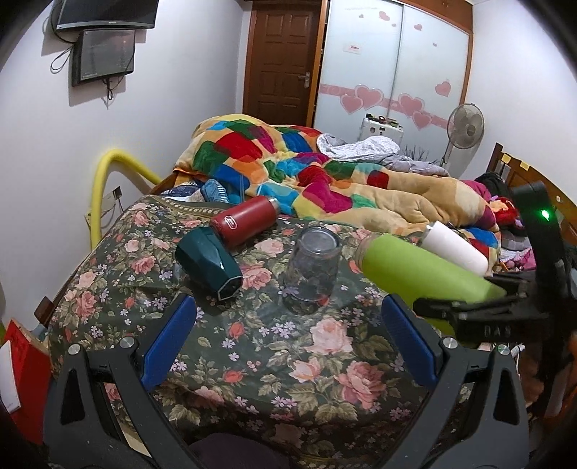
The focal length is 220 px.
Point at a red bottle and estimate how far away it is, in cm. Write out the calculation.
Location: (255, 215)
Endpoints: (238, 204), (256, 234)
Apparent size = sqrt((256 - 238)**2 + (234 - 204)**2) = 35 px
True size ~ 5.8 cm
Depth = focal length * true size / apparent size = 220 * 5.8 / 35 = 36.5 cm
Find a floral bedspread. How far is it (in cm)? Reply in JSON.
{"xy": [315, 381], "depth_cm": 21.3}
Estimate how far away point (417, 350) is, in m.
0.069
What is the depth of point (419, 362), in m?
0.066
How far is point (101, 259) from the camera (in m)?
0.358
